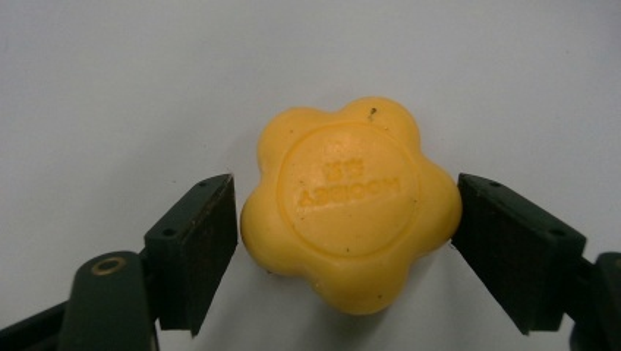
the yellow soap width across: 2.2 inches
